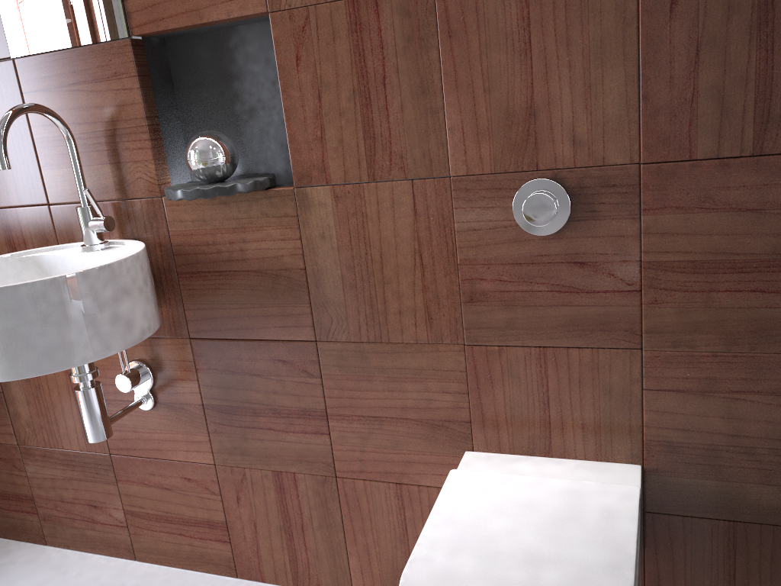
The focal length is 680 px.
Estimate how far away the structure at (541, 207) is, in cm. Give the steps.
Opposite edges: (512, 207), (570, 207)
Actual size ≈ 9.7 cm
Size in pixels = 570 - 512 = 58 px
Distance = focal length × actual size / size in pixels = 680 × 9.7 / 58 = 113.7 cm
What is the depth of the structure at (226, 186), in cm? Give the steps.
Opposite edges: (164, 193), (276, 181)
Actual size ≈ 22.8 cm
Size in pixels = √((276 - 164)² + (193 - 181)²) = 113 px
Distance = focal length × actual size / size in pixels = 680 × 22.8 / 113 = 137.2 cm
